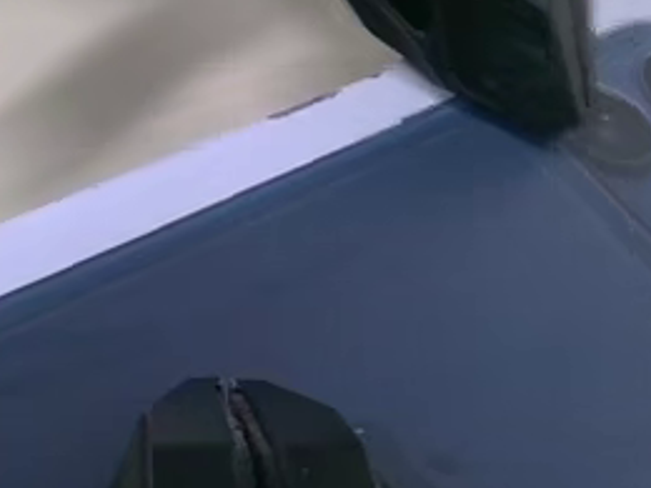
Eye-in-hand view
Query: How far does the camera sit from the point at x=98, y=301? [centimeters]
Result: It's about 11.0 cm away.
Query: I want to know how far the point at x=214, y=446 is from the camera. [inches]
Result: About 3.1 in.
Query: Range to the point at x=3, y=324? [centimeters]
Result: Looks like 10.3 cm.
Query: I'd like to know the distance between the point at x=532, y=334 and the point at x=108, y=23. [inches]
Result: That's roughly 3.8 in.
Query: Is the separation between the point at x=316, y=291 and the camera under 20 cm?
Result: yes
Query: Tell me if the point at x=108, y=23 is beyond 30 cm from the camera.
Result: no
